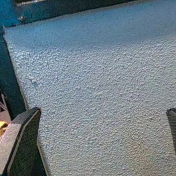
Query: camera to point [107, 112] distance pls
Measure in centimetres.
Result: 28.7
Query: camera to point [133, 175] distance pls
Measure in centimetres.
Result: 31.8
Query: camera to point [88, 153] distance pls
Measure in centimetres.
Result: 30.0
Query: camera to point [85, 14] distance pls
Measure in centimetres.
Result: 24.8
Query: camera to point [86, 46] distance pls
Measure in centimetres.
Result: 25.9
Query: camera to point [91, 89] distance pls
Measure in centimetres.
Result: 27.5
Query: please estimate depth for point [56, 21]
Measure in centimetres.
Result: 24.6
Query: Q: distance between point [88, 153] and point [56, 21] in centimetres?
Result: 18.8
